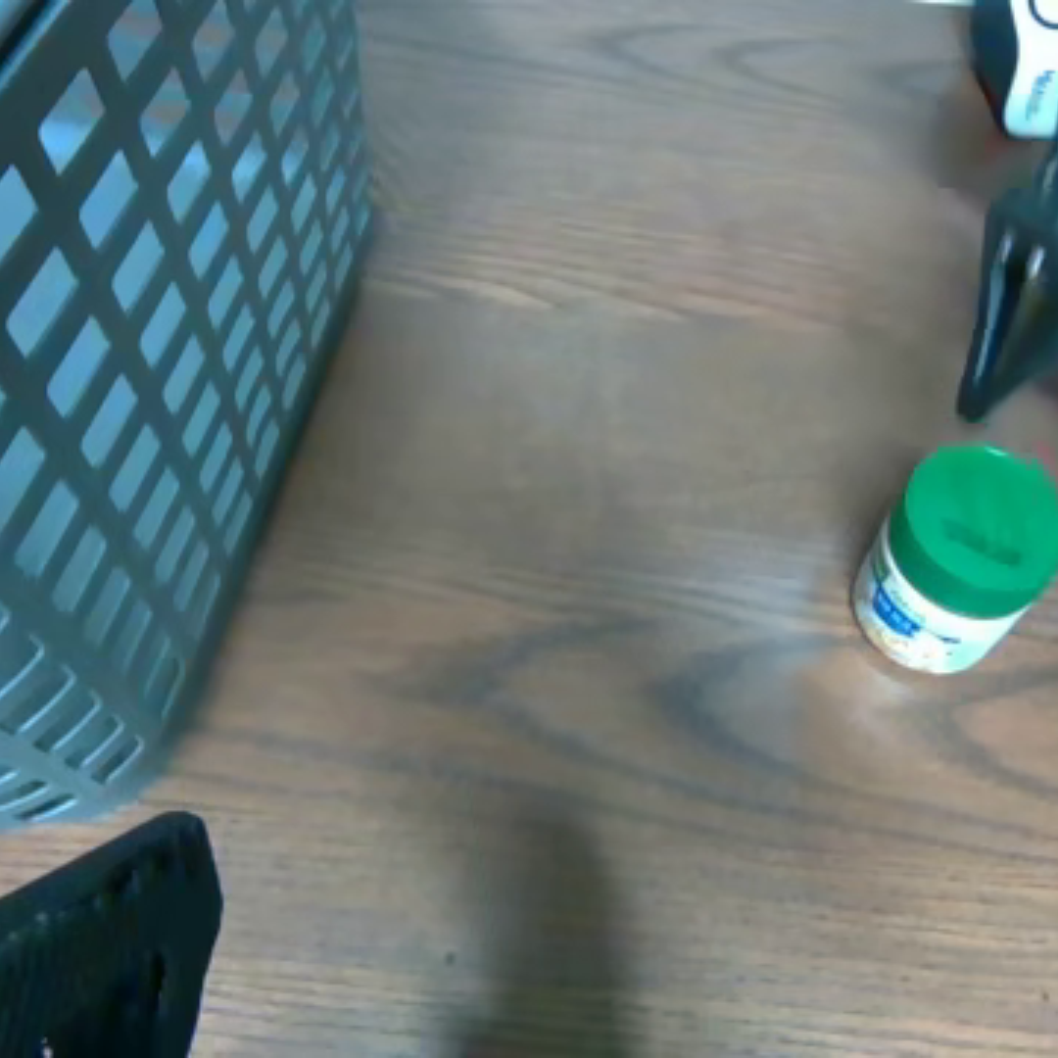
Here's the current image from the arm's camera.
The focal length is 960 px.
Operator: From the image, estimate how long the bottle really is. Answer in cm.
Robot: 10.4
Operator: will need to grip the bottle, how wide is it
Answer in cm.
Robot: 6.1
